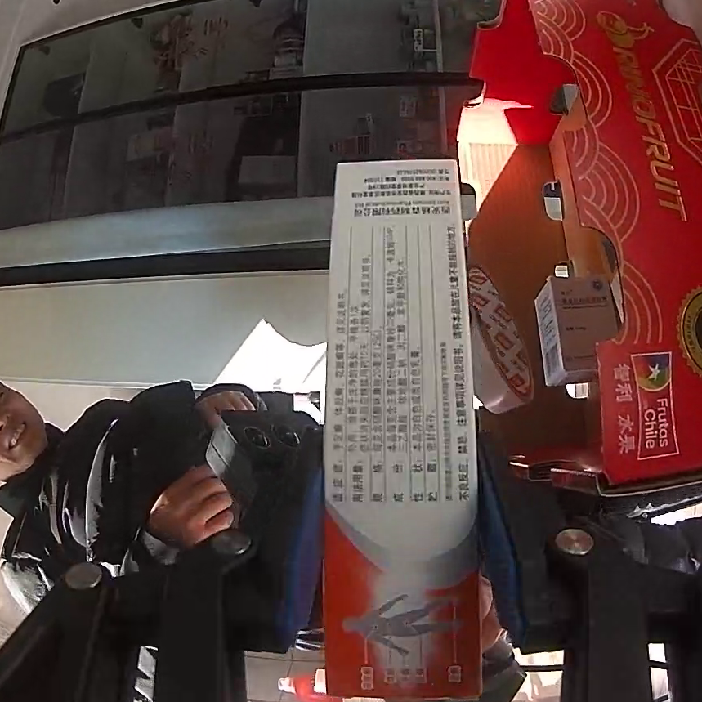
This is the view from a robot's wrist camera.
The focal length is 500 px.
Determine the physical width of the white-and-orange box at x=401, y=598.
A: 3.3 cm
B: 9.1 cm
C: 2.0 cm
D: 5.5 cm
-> A
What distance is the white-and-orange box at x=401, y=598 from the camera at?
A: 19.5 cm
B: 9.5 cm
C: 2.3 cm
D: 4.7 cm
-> B
